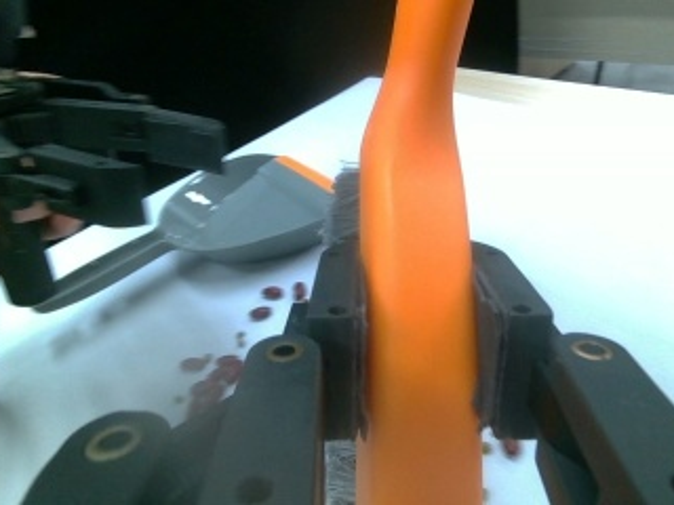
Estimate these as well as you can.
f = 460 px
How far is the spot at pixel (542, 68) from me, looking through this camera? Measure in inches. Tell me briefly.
The spot at pixel (542, 68) sits about 60.2 inches away.
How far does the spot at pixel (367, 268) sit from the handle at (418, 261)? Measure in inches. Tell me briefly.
They're about 0.5 inches apart.
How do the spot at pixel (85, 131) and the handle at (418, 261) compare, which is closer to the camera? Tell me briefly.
It looks like the handle at (418, 261) is nearer.
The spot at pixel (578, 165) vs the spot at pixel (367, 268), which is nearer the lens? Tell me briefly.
It looks like the spot at pixel (367, 268) is nearer.
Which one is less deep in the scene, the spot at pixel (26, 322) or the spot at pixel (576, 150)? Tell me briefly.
The spot at pixel (576, 150) sits closer.
